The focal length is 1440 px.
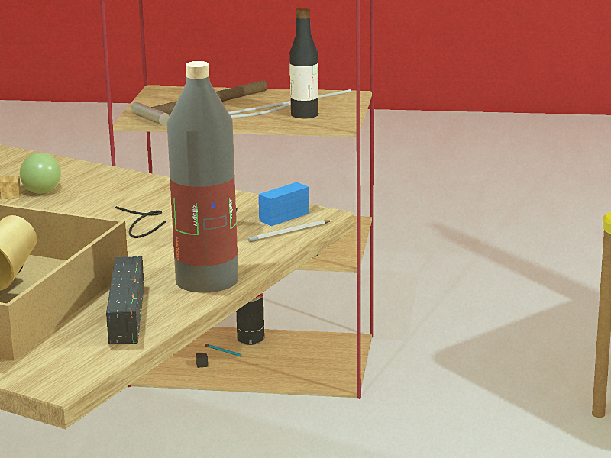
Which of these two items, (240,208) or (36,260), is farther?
(240,208)

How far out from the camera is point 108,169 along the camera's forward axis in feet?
8.044

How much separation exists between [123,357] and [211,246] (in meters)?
0.229

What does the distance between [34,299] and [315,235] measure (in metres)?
0.499

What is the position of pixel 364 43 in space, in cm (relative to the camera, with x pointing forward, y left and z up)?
(513.8, -21.1, 66.3)

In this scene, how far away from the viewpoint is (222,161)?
1918 millimetres

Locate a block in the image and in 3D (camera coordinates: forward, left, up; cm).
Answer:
(283, 204), at (220.4, 3.3, 3.8)

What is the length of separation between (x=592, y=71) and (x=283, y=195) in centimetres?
309.0

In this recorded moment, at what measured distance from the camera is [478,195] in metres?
4.394

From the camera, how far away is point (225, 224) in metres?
1.952

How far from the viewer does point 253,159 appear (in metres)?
4.729

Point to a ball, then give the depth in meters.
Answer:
(40,172), 2.308 meters

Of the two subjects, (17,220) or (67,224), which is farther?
(67,224)

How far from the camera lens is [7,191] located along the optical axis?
232.4 centimetres

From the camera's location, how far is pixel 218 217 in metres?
1.941

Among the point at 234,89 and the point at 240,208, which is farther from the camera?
the point at 234,89

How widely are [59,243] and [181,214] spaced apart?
9.17 inches

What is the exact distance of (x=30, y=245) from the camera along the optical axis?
6.289 feet

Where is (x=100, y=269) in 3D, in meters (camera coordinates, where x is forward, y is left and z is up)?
(1.976, 0.281, -0.056)
